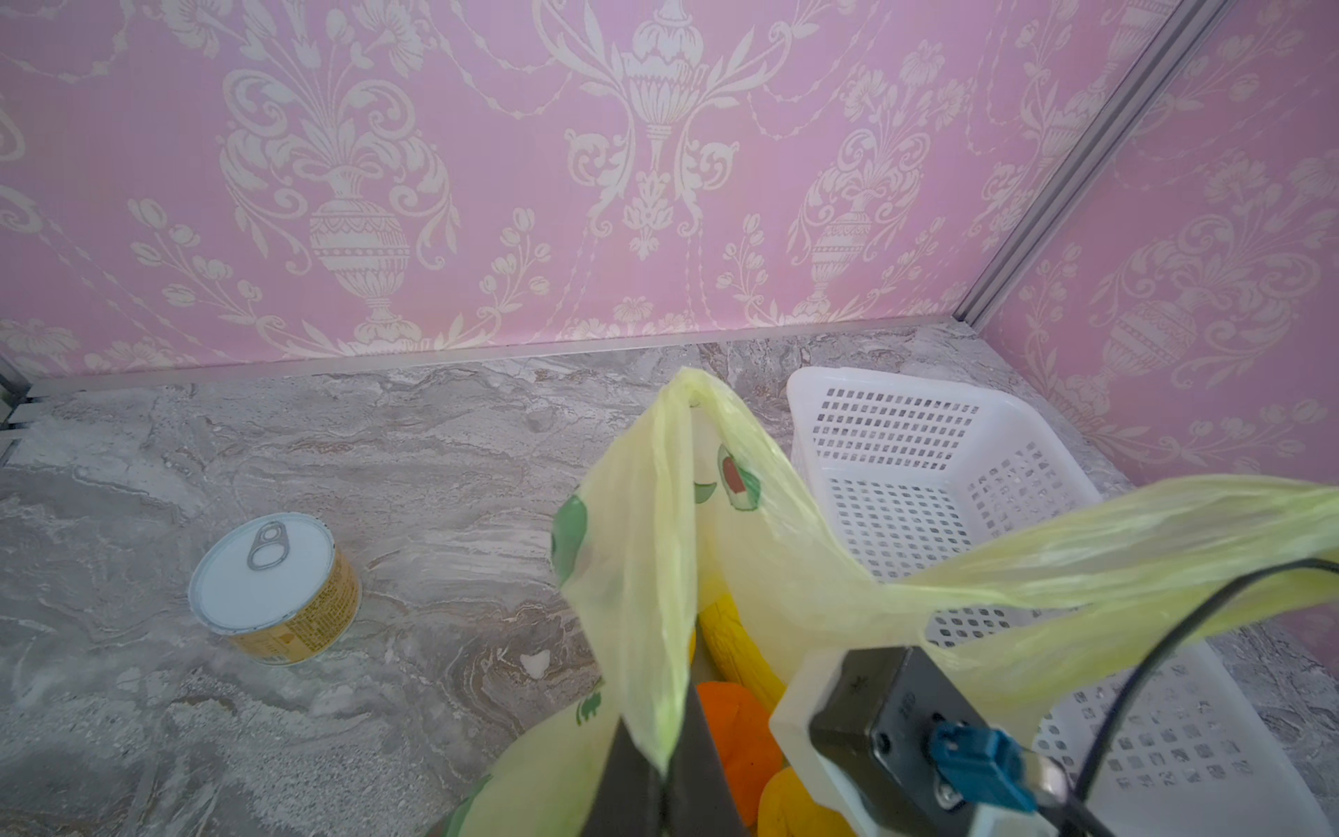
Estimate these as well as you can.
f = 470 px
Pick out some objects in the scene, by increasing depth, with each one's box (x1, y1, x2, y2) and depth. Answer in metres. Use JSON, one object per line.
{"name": "tin can", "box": [188, 513, 361, 665], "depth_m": 0.293}
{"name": "white plastic basket", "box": [788, 368, 1333, 837], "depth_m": 0.533}

